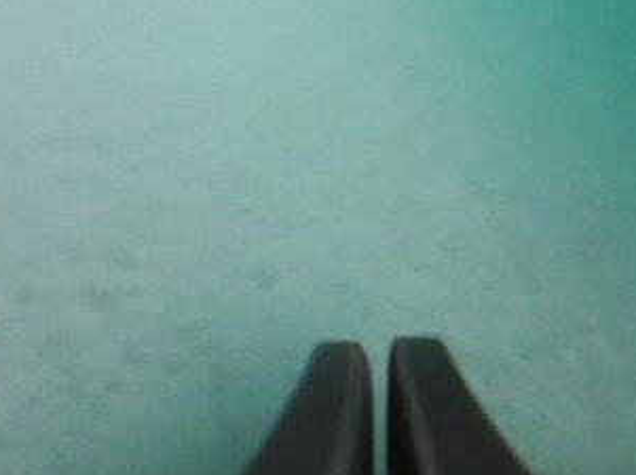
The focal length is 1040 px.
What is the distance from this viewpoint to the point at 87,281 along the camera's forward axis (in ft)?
1.093

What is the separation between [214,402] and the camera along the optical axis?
335 millimetres

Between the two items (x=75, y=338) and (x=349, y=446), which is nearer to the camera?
(x=349, y=446)

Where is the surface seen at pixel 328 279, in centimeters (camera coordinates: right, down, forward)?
(0.4, 1.5, 37.7)

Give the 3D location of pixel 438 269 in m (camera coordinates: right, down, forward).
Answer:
(0.047, 0.012, 0.405)

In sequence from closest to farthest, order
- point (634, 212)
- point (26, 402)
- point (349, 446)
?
point (349, 446)
point (26, 402)
point (634, 212)

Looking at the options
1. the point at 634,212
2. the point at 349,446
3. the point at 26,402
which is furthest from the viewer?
the point at 634,212

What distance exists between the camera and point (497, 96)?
468 mm

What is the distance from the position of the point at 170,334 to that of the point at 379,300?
8.4 cm

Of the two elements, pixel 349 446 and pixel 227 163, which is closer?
pixel 349 446

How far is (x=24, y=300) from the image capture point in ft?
1.051

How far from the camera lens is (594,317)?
17.33 inches

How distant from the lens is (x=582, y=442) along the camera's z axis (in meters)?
0.407

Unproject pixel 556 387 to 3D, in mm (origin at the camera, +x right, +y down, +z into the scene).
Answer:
(94, 59, 412)

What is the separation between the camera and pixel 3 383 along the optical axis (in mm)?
307

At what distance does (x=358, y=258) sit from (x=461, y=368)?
57mm

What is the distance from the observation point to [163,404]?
326 millimetres

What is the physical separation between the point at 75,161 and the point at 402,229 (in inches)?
4.98

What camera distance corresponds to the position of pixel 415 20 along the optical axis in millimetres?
463

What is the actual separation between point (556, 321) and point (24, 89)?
22.6cm

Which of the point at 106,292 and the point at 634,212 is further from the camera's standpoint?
the point at 634,212

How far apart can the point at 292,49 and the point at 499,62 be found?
0.375ft

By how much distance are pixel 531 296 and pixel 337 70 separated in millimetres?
122
